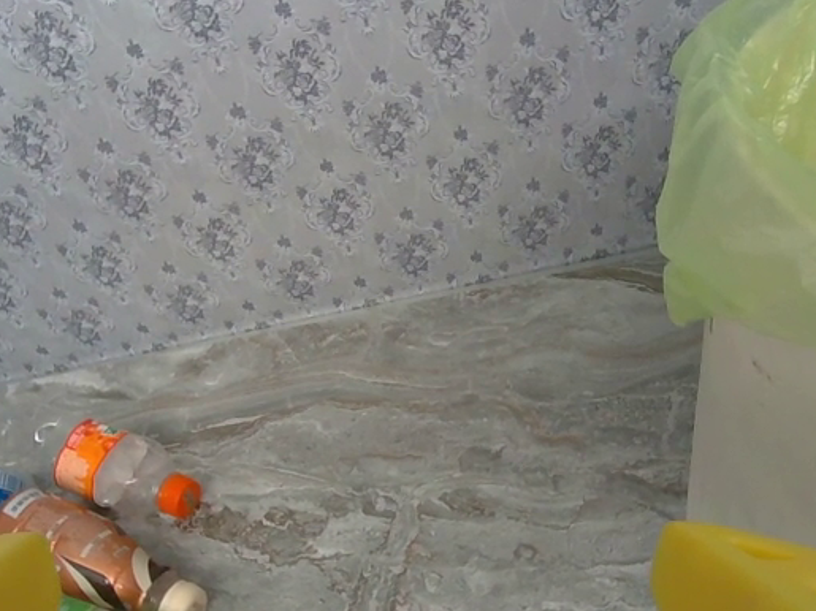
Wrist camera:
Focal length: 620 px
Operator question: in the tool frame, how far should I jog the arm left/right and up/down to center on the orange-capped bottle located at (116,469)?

Move the gripper 7.0 in to the left and 9.1 in down.

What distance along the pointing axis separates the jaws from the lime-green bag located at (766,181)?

Still 2.7 in.

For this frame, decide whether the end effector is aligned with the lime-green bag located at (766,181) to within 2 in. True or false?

false

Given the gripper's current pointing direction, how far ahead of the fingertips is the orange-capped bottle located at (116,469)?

Approximately 12.2 in.

